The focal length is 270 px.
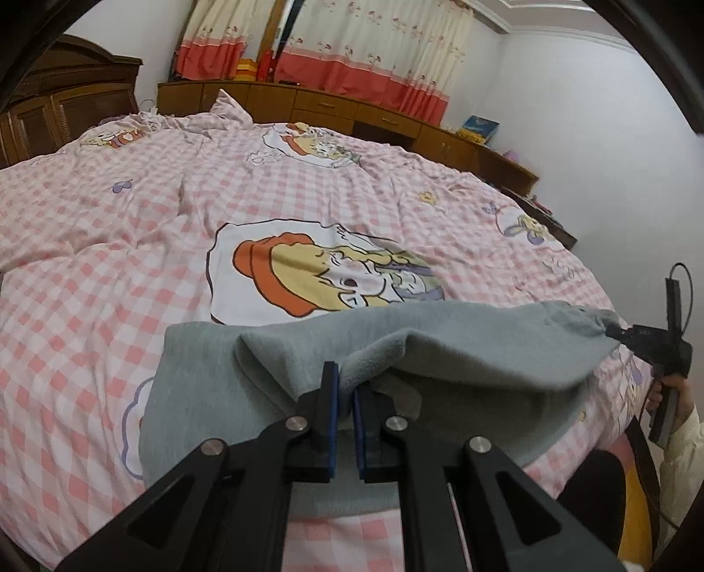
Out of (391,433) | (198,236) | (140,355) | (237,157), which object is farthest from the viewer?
(237,157)

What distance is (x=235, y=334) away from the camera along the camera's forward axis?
7.61 inches

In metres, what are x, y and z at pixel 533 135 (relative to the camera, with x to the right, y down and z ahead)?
(1.710, -1.465, 1.585)

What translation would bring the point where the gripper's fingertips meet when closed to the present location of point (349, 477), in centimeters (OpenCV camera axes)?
(0.6, 7.3, 0.9)

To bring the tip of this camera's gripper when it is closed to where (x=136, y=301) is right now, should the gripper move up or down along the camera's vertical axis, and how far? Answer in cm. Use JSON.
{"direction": "up", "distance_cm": 3.4}

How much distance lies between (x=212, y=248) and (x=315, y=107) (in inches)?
81.29

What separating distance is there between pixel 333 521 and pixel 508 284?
477 millimetres

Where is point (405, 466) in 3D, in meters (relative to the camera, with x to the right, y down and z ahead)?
(0.017, 0.044, 0.061)

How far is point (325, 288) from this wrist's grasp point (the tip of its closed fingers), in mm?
163

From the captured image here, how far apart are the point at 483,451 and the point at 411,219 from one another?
19.97 inches

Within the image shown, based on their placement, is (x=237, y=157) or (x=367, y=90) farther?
(x=367, y=90)

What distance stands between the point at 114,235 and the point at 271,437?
382 millimetres

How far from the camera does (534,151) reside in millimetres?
1612

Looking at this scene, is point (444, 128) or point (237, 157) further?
point (444, 128)

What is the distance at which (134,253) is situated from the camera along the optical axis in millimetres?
256

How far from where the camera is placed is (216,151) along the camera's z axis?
1.835 feet

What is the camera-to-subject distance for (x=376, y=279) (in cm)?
32.6

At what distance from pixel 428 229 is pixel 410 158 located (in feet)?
1.701

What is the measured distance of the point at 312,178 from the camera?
0.508 metres

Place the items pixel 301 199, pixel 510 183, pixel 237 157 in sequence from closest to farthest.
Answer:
pixel 301 199
pixel 237 157
pixel 510 183

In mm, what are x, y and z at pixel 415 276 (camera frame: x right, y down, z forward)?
(105, -34, 366)

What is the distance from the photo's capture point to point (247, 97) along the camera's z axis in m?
1.557

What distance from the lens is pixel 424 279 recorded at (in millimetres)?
369

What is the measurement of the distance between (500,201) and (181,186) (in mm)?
898

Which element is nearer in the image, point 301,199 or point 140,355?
point 140,355

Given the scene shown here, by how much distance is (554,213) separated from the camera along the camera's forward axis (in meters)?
1.532

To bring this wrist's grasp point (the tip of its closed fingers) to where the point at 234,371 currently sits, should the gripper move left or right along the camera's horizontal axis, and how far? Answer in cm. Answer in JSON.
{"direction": "left", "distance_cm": 7.4}
